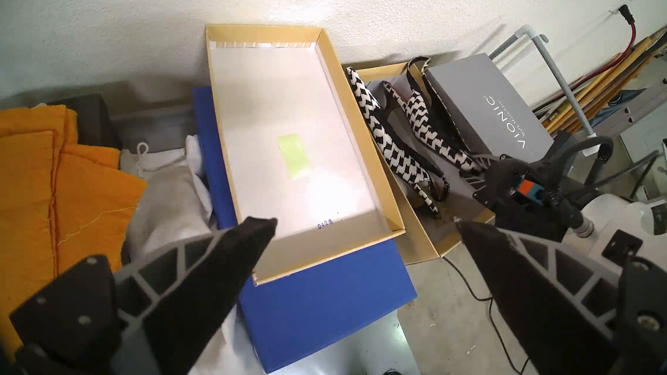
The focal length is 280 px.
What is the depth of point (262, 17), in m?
0.326
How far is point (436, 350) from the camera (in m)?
1.248
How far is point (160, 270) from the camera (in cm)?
6.7
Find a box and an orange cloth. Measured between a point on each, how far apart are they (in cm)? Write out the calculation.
Box: pixel (304, 166), depth: about 30.8 cm
Orange cloth: pixel (93, 202), depth: about 18.6 cm
Gap across the image: about 14.8 cm
Depth gap = 30.8 - 18.6 = 12.2 cm
Distance = sqrt(gap across the image^2 + depth gap^2) = sqrt(14.8^2 + 12.2^2) = 19.2 cm
